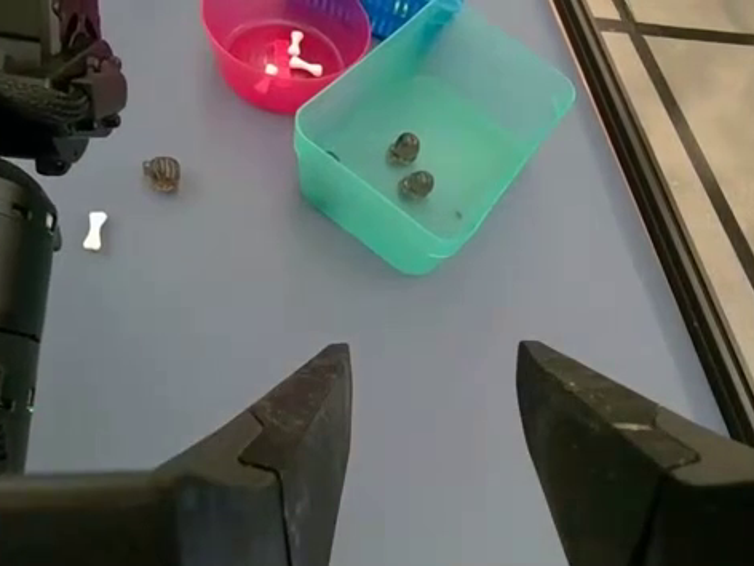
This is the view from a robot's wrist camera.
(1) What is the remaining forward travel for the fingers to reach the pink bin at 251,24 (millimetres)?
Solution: 354 millimetres.
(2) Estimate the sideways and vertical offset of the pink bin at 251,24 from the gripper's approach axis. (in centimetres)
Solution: Left: 11.5 centimetres, then up: 10.6 centimetres.
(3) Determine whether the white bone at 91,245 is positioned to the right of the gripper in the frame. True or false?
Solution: False.
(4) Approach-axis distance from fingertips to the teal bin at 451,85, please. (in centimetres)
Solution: 36.5 centimetres.
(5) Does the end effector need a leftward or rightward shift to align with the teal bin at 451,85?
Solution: Right.
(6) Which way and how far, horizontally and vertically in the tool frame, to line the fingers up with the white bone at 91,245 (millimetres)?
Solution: Left: 183 millimetres, then down: 29 millimetres.
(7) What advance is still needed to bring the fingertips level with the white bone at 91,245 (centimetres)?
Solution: 19.7 centimetres.
